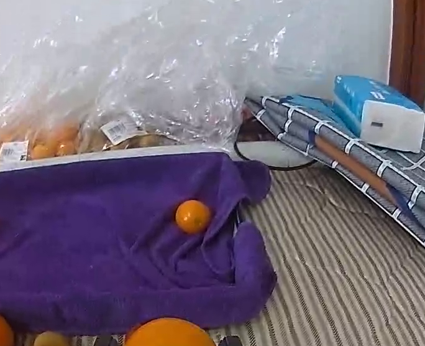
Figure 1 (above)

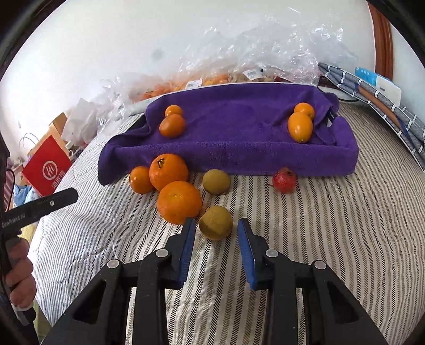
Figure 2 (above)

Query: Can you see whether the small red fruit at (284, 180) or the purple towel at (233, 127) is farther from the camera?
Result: the purple towel
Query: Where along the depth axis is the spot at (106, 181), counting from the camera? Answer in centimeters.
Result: approx. 20.7 centimeters
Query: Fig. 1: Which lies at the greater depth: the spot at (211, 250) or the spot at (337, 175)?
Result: the spot at (337, 175)
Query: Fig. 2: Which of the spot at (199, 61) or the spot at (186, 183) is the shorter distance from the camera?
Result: the spot at (186, 183)
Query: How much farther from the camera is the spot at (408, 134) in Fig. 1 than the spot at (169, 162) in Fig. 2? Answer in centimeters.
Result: 27.9 centimeters
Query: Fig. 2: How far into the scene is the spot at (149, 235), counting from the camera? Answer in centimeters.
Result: approx. 14.4 centimeters
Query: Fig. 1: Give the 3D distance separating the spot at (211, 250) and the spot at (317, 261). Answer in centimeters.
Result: approx. 9.6 centimeters
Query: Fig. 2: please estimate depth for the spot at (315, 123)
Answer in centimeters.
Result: approx. 18.3 centimeters
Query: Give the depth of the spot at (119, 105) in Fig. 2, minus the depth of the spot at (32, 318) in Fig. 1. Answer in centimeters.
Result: 10.3 centimeters
